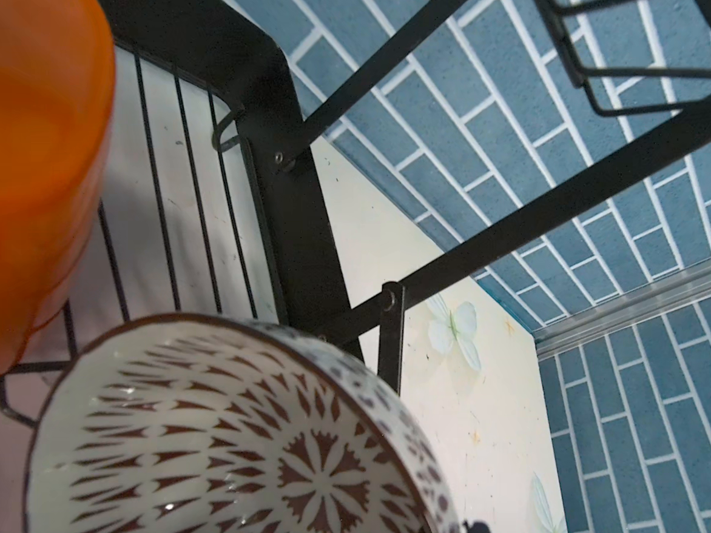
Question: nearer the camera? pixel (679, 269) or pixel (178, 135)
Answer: pixel (178, 135)

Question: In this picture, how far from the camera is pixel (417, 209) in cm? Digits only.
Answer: 45.9

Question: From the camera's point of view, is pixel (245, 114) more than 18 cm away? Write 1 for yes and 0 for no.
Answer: 1

